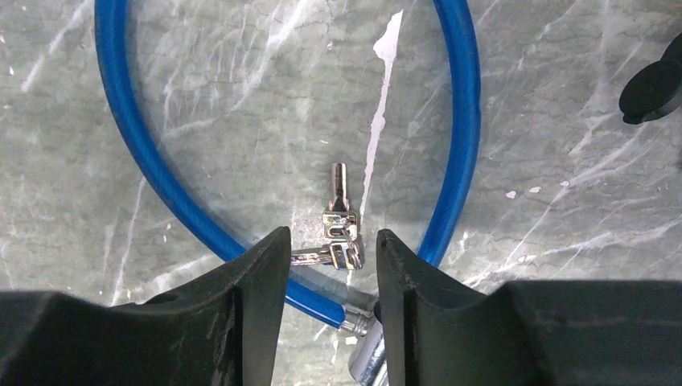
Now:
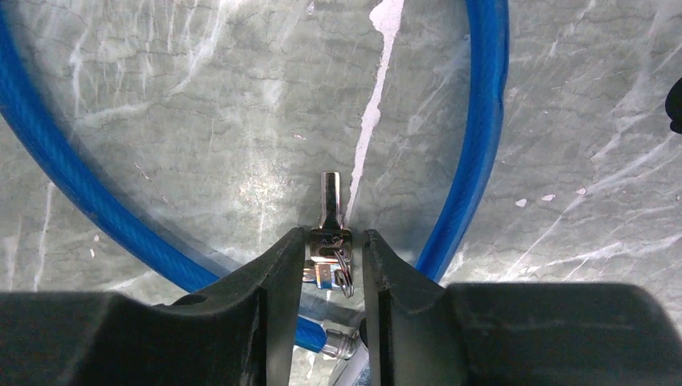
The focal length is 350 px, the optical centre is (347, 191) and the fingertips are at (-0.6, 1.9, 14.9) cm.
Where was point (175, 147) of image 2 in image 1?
[231, 151]
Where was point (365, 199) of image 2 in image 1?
[376, 192]
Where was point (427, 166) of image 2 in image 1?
[426, 163]
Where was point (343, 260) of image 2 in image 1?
[349, 239]
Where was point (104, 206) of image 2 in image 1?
[178, 199]
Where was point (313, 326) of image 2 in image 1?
[334, 305]
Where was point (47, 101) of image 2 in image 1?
[147, 120]
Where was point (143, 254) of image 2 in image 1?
[205, 239]
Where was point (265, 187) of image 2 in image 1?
[297, 183]
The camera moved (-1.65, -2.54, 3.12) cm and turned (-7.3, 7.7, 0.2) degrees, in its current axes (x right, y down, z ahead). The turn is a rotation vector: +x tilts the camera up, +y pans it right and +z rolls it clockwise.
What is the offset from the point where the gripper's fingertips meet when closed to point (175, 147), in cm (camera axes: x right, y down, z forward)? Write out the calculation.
Match in image 1: (231, 151)
Lens distortion: small
With the camera's turn undone = (231, 151) rotated by (7.3, -7.7, -0.2) degrees = (172, 102)
Disparity in y = 102 - 147 = -45 px
Pixels from centre = 102 - 191 = -89 px
Depth = (focal length * move down - pixels from centre * move ahead) / disparity = (350 * (-2.54) - (-89) * 3.12) / (-45) = (-889 - (-277.68)) / (-45) = -611.32 / (-45) = 13.6 cm
Right of the camera = (x - centre x) * depth / focal length = (175 - 347) * 13.6 / 350 = -6.7 cm
Down from the camera = (y - centre y) * depth / focal length = (147 - 191) * 13.6 / 350 = -1.7 cm
From the fingertips = (right, down, depth) - fingertips = (-6.7, -1.7, 13.6) - (-0.6, 1.9, 14.9) = (-6.1, -3.6, -1.3) cm
Would the fingertips close on that exact spot? no
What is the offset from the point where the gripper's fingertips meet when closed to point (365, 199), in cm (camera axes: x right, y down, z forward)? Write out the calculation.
Match in image 1: (376, 192)
Lens distortion: small
With the camera's turn undone = (376, 192) rotated by (7.3, -7.7, -0.2) degrees = (329, 147)
Disparity in y = 147 - 199 = -52 px
Pixels from centre = 147 - 191 = -44 px
Depth = (focal length * move down - pixels from centre * move ahead) / disparity = (350 * (-2.54) - (-44) * 3.12) / (-52) = (-889 - (-137.28)) / (-52) = -751.72 / (-52) = 14.5 cm
Right of the camera = (x - centre x) * depth / focal length = (365 - 347) * 14.5 / 350 = 0.7 cm
Down from the camera = (y - centre y) * depth / focal length = (199 - 191) * 14.5 / 350 = 0.3 cm
From the fingertips = (right, down, depth) - fingertips = (0.7, 0.3, 14.5) - (-0.6, 1.9, 14.9) = (1.3, -1.6, -0.4) cm
Would the fingertips close on that exact spot? maybe
